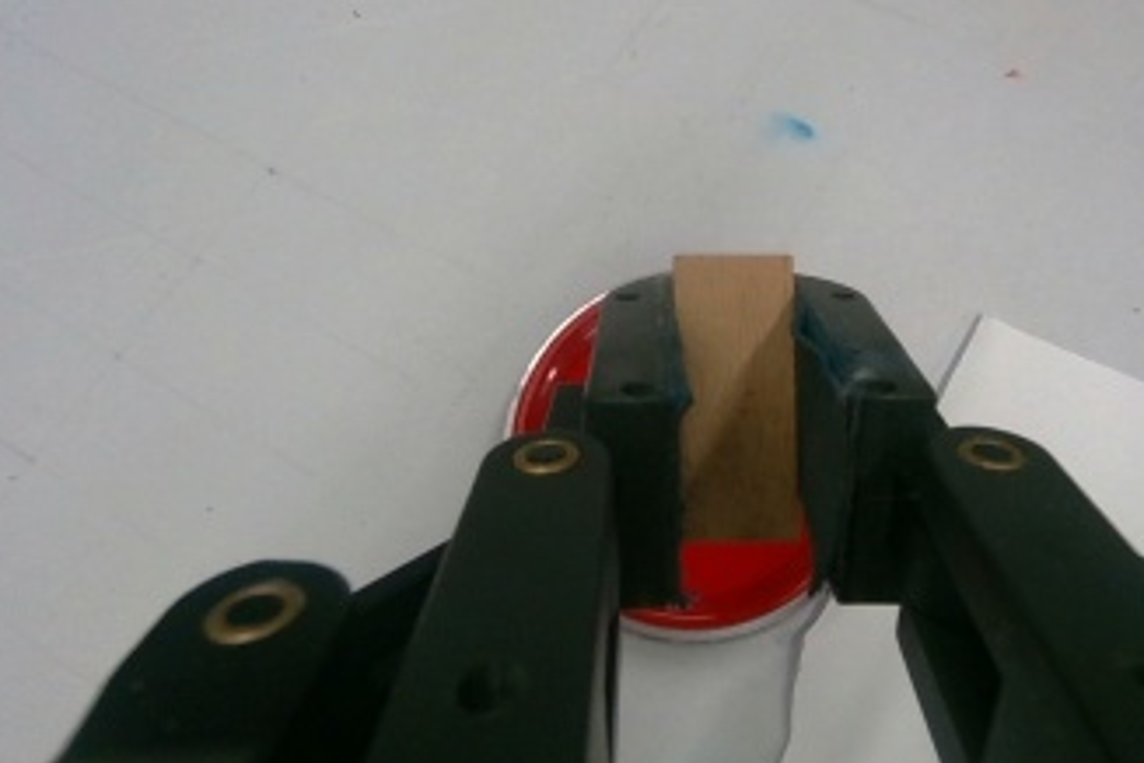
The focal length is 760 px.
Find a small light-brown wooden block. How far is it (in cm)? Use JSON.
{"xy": [732, 288], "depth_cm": 9.9}
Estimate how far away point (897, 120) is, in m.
0.195
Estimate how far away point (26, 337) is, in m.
0.187
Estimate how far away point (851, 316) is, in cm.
9.6
